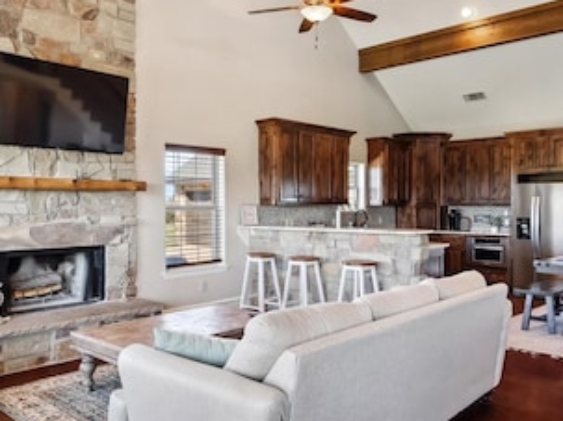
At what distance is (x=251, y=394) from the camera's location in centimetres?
195

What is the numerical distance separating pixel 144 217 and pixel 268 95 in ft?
8.32

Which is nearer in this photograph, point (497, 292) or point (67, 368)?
point (497, 292)

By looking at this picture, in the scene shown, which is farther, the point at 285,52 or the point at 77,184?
the point at 285,52

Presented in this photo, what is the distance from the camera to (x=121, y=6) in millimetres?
5534

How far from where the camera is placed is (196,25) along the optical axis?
6.25 meters

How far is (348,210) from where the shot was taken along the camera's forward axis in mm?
8227

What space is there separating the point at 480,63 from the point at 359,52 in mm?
1906

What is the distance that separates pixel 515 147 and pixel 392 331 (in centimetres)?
670

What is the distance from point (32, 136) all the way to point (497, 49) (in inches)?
242

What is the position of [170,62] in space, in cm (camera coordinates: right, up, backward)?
(-128, 170, -599)

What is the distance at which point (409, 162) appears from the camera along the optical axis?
30.3 feet

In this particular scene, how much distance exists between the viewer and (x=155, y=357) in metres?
2.33

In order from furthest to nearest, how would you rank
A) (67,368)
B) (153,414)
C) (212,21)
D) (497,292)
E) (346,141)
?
(346,141) > (212,21) > (67,368) > (497,292) > (153,414)

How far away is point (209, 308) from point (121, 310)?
0.85 meters

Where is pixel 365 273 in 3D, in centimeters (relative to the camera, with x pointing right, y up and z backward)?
(84, -64, -540)

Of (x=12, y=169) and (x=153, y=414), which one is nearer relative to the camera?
(x=153, y=414)

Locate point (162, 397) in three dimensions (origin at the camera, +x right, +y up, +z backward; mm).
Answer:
(-508, -797, -2243)

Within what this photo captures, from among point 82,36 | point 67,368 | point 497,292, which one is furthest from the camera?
point 82,36

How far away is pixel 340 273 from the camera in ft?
18.9

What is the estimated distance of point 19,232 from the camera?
15.6ft

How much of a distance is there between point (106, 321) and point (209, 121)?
8.86ft

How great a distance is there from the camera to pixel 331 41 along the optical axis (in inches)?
323
